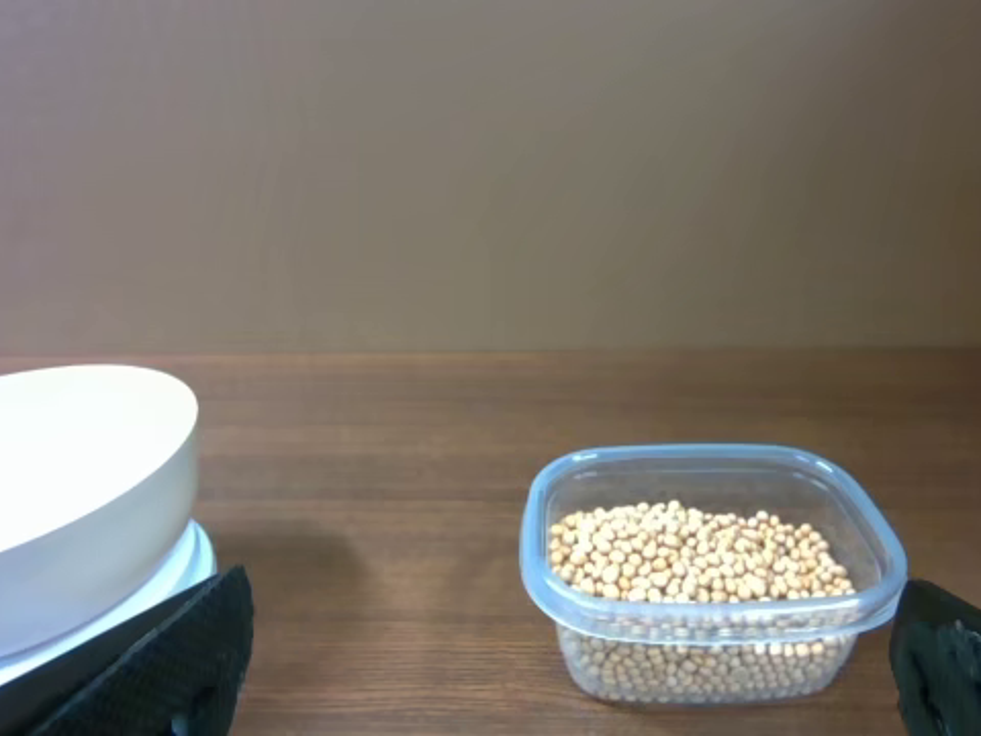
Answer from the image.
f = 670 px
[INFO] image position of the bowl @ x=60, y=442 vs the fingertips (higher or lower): higher
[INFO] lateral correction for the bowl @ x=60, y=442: left
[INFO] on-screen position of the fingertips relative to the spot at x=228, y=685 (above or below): above
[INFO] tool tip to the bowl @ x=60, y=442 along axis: 0.23m
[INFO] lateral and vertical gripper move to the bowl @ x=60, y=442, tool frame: left: 0.28m / down: 0.11m
